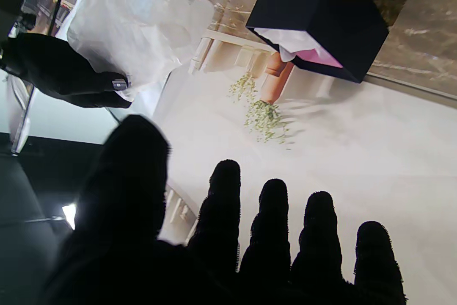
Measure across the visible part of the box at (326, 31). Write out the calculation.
Physical size ≈ 17.8 cm
Edges: (251, 12), (381, 45)
Size in pixels = √((381 - 251)² + (45 - 12)²) = 134 px
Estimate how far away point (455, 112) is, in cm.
46.7
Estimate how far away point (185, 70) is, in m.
1.14
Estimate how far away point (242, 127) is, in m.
0.82
